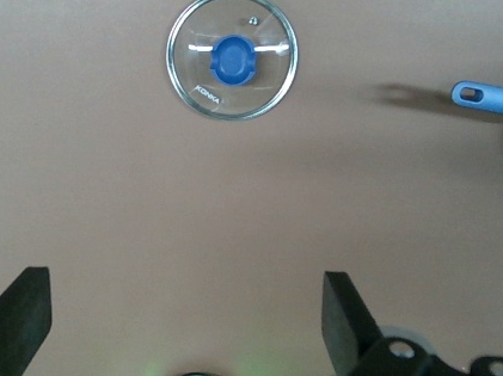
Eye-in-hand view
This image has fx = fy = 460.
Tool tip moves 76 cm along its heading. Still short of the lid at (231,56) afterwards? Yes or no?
No
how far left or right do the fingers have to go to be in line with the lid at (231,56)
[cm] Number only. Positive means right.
2.7
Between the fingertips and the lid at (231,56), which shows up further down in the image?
The fingertips
